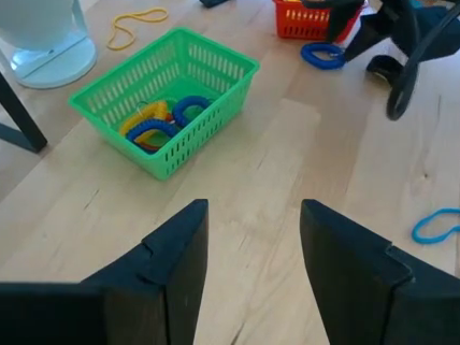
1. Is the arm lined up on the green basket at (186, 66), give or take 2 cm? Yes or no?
No
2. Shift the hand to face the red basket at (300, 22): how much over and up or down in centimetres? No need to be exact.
Right by 9 cm and up by 6 cm
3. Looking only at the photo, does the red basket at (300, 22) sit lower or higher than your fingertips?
Higher
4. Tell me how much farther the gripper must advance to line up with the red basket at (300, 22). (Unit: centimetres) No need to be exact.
38 cm
